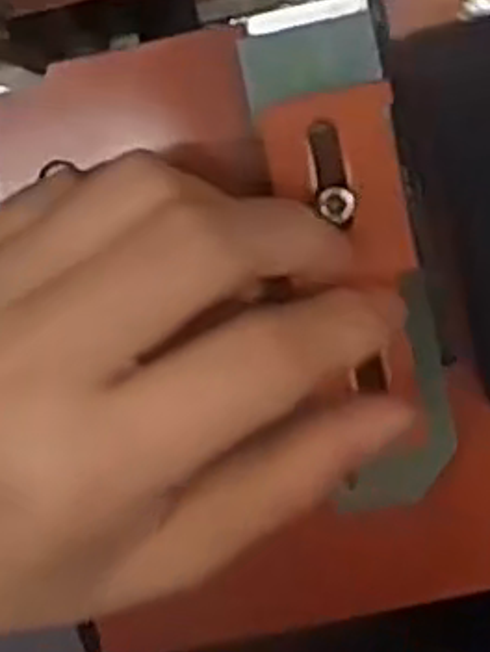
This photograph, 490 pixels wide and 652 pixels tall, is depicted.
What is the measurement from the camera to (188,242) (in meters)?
0.21

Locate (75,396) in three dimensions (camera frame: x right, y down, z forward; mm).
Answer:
(-29, 12, 207)

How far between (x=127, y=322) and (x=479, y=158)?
9.0 cm

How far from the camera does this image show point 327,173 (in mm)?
255

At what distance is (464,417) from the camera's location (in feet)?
0.92

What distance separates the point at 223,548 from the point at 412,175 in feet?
0.29

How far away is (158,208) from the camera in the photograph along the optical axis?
0.692 feet

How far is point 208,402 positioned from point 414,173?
0.07 m

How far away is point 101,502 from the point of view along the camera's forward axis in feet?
0.68

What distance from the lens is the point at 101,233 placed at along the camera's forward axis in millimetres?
213

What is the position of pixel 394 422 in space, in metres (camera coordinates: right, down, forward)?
(0.029, 0.019, 0.236)

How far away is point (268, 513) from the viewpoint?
0.782ft

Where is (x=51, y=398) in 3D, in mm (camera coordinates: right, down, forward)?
(-33, 12, 206)

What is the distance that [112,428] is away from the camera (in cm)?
20.8

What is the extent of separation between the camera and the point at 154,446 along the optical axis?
0.21 meters

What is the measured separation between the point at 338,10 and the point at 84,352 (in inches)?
3.90
